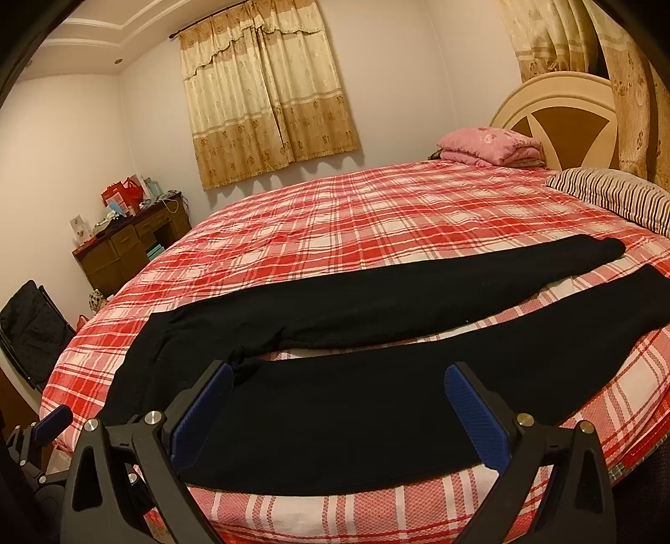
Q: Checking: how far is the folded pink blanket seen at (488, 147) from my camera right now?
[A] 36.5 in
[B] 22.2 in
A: [A]
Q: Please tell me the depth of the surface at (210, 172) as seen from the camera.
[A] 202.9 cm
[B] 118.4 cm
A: [A]
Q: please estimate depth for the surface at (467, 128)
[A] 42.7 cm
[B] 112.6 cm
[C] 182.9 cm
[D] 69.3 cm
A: [B]
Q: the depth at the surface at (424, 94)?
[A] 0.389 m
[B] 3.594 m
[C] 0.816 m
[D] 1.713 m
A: [D]
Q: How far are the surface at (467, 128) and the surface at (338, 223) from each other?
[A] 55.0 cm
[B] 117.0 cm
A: [B]
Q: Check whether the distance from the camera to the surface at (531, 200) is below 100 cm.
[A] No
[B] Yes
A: [B]
